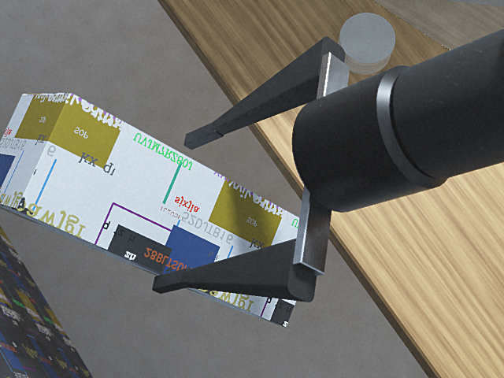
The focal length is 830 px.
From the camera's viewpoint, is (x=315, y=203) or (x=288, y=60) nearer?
(x=315, y=203)

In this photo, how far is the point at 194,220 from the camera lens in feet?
1.596

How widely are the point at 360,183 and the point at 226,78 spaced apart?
0.309m

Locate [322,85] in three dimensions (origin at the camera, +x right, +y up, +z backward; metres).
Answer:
(0.036, 0.053, -0.428)

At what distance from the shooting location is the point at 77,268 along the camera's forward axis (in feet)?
4.533

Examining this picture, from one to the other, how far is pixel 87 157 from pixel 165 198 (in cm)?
5.4

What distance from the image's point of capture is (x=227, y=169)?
4.695 ft

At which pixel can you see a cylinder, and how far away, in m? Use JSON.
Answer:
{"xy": [367, 42], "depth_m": 0.648}

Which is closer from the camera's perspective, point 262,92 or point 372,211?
point 262,92

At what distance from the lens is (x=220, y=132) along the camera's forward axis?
500 mm

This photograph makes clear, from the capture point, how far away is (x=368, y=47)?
0.647 metres

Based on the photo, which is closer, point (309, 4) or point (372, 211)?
point (372, 211)

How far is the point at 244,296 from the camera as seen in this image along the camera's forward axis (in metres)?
0.512

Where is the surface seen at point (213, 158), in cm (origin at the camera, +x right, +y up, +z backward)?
(-6.7, 5.2, -143.7)

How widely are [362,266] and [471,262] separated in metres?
0.081

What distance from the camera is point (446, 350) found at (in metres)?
0.604

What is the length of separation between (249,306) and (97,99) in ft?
3.332

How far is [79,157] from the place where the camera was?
44.1cm
